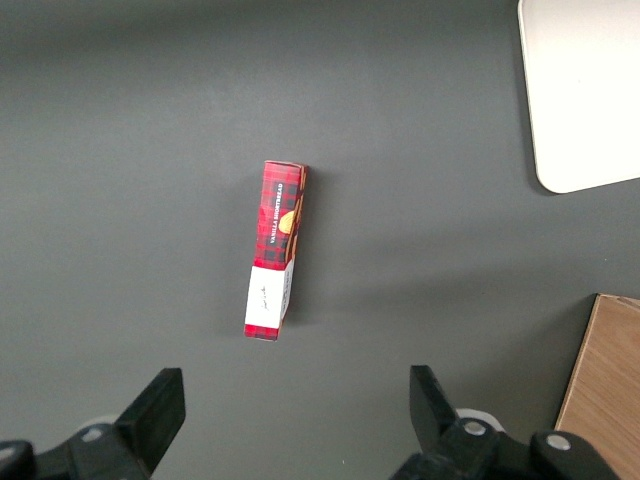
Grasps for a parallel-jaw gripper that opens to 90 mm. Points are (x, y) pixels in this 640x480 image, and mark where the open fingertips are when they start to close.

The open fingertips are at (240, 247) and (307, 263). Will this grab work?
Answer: Yes

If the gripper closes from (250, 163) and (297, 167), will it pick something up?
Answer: No

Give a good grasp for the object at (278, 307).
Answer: [[251, 245], [298, 252]]

